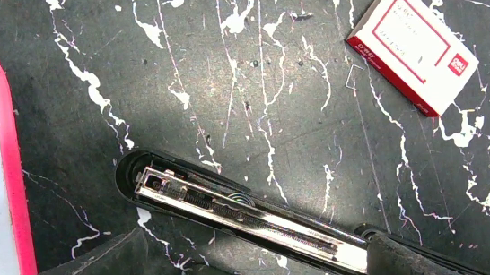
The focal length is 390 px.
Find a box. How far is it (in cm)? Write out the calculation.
Pixel: (405, 41)
Edge pixels: (369, 6), (459, 90)
Size in the image = √((459 - 369)² + (90 - 6)²) = 123 px
Actual size ≈ 7.0 cm
Distance = focal length × actual size / size in the image = 390 × 7.0 / 123 = 22.2 cm
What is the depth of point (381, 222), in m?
0.233
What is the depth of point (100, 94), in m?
0.188
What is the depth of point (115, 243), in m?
0.126
